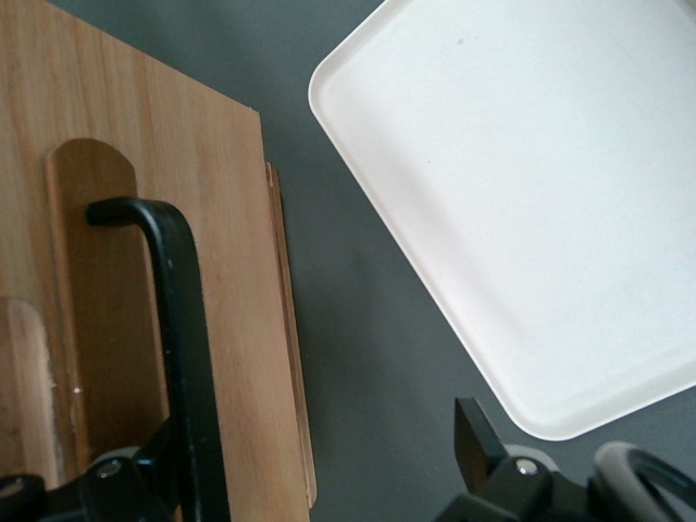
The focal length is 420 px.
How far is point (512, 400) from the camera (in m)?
0.34
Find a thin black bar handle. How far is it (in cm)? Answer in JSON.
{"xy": [165, 228], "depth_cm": 12.4}
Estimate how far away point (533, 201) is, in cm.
33.3
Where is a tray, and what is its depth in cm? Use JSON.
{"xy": [516, 138], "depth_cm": 33.6}
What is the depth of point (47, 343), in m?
0.12
